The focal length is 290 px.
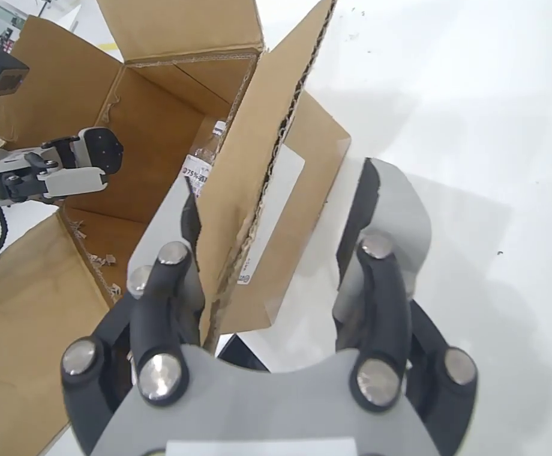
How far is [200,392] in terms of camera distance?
60 millimetres

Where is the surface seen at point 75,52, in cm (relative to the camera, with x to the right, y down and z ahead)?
(-25.2, -21.5, 31.9)

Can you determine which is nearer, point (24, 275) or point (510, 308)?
point (510, 308)

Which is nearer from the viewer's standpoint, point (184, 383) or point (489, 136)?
point (184, 383)

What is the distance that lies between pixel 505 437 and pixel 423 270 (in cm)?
12.5

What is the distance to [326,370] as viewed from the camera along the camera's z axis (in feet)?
0.207

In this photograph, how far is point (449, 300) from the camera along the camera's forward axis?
0.786 ft

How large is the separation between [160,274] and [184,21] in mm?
270

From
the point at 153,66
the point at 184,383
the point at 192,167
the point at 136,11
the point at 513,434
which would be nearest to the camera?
the point at 184,383

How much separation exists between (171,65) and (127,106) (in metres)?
0.121

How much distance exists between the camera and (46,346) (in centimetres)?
22.8

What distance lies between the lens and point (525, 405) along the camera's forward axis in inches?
7.93

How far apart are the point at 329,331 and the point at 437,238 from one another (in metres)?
0.137

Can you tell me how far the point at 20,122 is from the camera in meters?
0.319

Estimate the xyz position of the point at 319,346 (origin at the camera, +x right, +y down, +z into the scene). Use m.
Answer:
(0.042, 0.118, 0.304)

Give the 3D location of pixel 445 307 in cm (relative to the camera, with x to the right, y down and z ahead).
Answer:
(13.8, 6.5, 24.1)

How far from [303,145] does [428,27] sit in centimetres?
20.4

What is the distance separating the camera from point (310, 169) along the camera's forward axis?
273mm

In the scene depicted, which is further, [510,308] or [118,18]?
[118,18]

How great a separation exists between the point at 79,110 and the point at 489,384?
0.511m

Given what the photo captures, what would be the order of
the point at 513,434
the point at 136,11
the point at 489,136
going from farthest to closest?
the point at 136,11, the point at 489,136, the point at 513,434

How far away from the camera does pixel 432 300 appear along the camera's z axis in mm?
248

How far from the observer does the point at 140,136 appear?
412 mm
